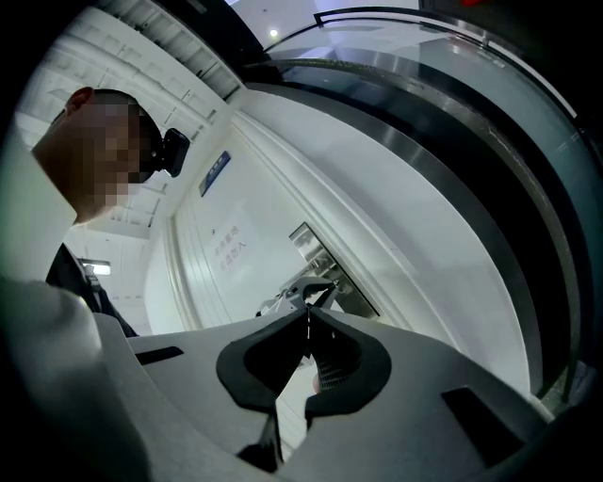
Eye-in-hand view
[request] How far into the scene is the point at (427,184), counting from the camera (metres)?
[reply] In this image, the depth of the point at (427,184) is roughly 0.274 metres.
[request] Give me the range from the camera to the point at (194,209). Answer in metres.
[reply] The z-distance from the camera to the point at (194,209) is 0.726 metres.
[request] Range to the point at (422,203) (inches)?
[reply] The range from the camera to the point at (422,203) is 10.9 inches.
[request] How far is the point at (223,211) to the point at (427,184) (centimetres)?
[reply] The estimated distance from the point at (427,184) to the point at (223,211) is 73.7 centimetres.
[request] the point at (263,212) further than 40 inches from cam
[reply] no
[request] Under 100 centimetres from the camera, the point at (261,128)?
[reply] yes
